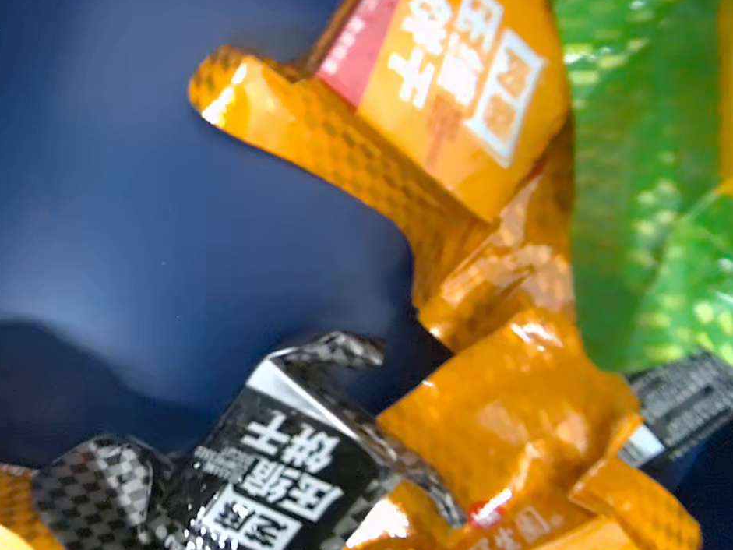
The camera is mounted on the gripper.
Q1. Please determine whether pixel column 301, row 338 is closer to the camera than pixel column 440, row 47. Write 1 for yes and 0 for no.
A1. 0

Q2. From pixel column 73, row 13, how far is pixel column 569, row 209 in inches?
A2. Around 3.9 in.

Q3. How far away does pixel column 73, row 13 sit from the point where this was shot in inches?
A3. Around 3.7 in.

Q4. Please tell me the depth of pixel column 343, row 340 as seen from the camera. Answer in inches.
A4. Around 4.2 in.

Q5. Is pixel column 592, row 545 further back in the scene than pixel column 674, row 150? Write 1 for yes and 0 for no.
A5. 1

